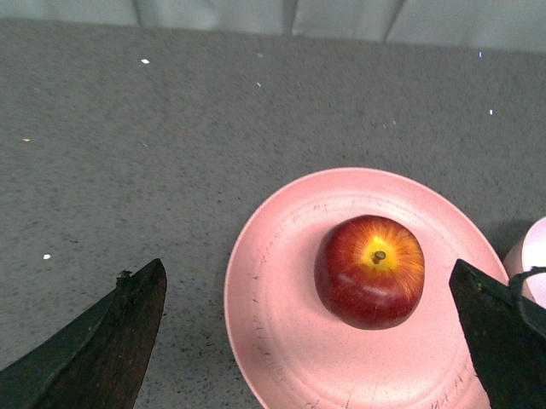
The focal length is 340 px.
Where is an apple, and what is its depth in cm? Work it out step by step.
Location: (370, 259)
Opposite edges: (369, 215), (369, 329)
Size in the image = 329 - 215 = 114 px
Actual size ~ 7.7 cm
Depth = focal length * actual size / size in the image = 340 * 7.7 / 114 = 23.0 cm
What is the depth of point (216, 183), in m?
0.33
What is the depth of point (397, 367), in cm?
25.5
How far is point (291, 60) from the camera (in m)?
0.42
